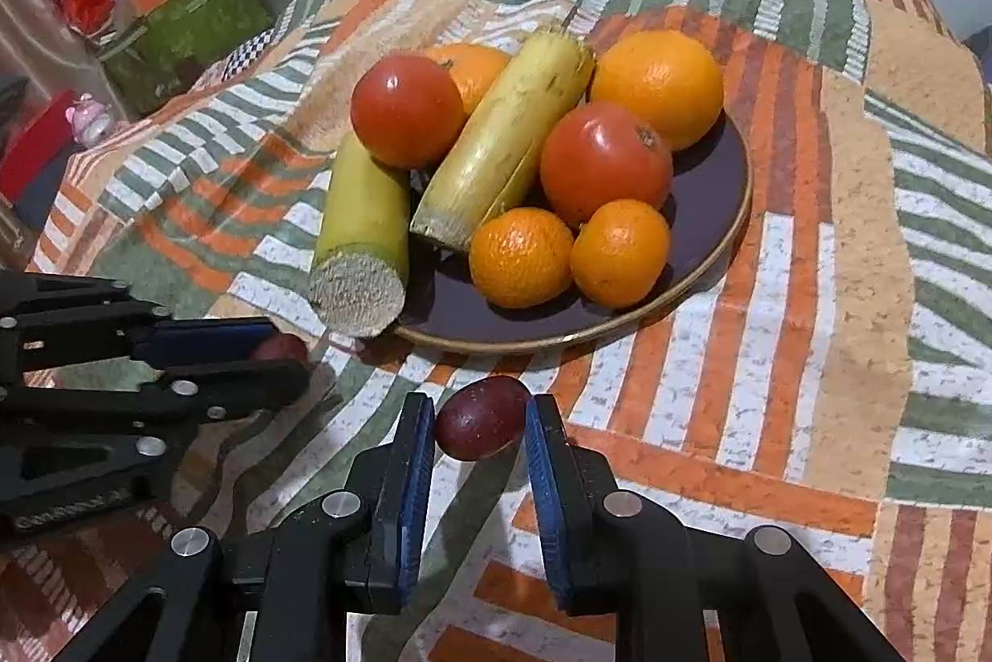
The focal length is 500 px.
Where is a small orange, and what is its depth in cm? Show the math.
Position in the image: (518, 256)
Edge pixels: (521, 207), (521, 308)
Span in pixels = 308 - 207 = 101 px
Real span ≈ 3.3 cm
Depth = focal length · real span / span in pixels = 500 · 3.3 / 101 = 16.3 cm
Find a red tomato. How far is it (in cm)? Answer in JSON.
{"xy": [406, 108], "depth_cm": 17.2}
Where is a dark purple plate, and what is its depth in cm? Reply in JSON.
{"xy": [446, 314], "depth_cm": 18.1}
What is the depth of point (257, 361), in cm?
15.1
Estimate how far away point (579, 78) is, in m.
0.19
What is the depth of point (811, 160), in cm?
18.0
